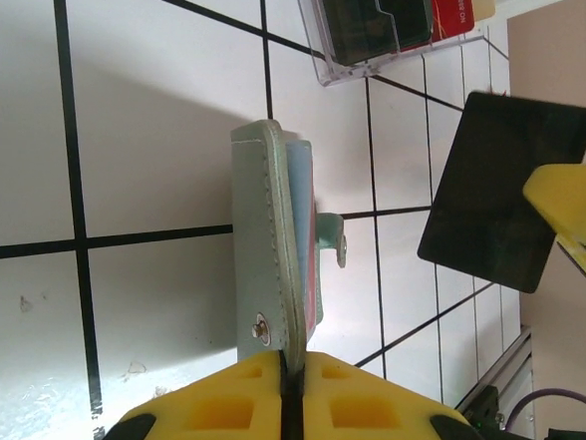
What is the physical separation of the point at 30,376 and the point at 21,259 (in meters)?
0.038

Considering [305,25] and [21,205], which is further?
[305,25]

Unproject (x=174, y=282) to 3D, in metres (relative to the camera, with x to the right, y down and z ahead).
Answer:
(-0.050, 0.026, 0.164)

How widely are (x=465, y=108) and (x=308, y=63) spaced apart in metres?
0.094

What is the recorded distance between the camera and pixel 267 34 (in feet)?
0.688

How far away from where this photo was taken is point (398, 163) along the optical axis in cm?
31.3

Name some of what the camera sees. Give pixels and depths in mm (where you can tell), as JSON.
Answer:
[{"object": "card holder", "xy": [254, 236]}, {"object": "black card", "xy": [488, 186], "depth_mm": 186}]

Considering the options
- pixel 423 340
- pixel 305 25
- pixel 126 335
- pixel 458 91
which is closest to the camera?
pixel 126 335

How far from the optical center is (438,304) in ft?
1.185

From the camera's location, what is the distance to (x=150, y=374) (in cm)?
15.5

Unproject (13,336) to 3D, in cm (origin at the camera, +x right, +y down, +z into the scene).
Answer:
(-8.8, 3.7, 12.1)

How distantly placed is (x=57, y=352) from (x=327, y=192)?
0.538 feet

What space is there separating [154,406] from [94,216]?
0.096m

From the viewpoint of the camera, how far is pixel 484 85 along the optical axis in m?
0.485

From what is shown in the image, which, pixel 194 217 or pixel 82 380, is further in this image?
pixel 194 217

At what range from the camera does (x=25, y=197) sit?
0.126 m

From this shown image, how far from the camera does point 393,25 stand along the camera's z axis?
0.717 feet

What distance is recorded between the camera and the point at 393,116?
30.9 cm
